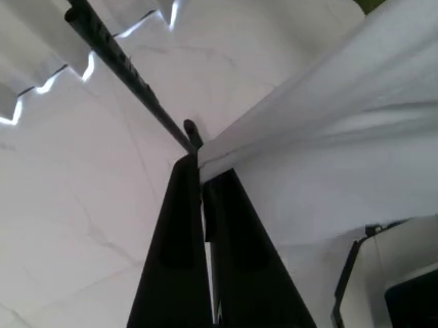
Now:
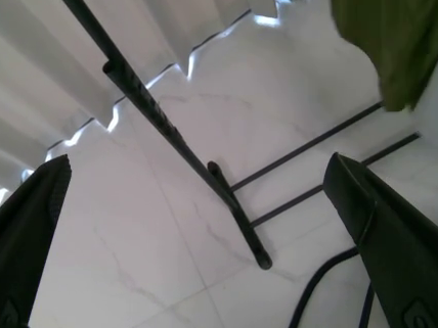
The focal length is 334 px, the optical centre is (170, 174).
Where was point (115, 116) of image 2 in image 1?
[90, 65]
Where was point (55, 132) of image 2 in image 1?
[26, 77]
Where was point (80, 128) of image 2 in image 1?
[52, 74]
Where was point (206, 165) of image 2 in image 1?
[181, 123]
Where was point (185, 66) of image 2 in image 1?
[167, 14]
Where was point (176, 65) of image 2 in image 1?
[158, 12]
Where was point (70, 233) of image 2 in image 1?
[40, 184]
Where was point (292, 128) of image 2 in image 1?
[271, 89]
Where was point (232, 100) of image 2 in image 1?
[214, 55]
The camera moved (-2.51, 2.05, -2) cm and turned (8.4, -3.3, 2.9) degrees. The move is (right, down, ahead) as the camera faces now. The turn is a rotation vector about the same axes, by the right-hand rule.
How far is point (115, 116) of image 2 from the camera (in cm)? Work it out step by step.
Same point in image 1: (90, 65)
Lens distortion: small
Without the rotation = (90, 65) rotated by (-8.4, 3.3, -2.9) degrees = (109, 121)
Disparity in x = 109 - 115 = -6 px, too small to triangulate
Depth: about 151.4 cm
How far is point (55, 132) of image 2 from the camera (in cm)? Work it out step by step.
Same point in image 1: (26, 77)
Lens distortion: small
Without the rotation = (26, 77) rotated by (-8.4, 3.3, -2.9) degrees = (49, 136)
Disparity in x = 49 - 55 = -6 px, too small to triangulate
Depth: about 150.8 cm
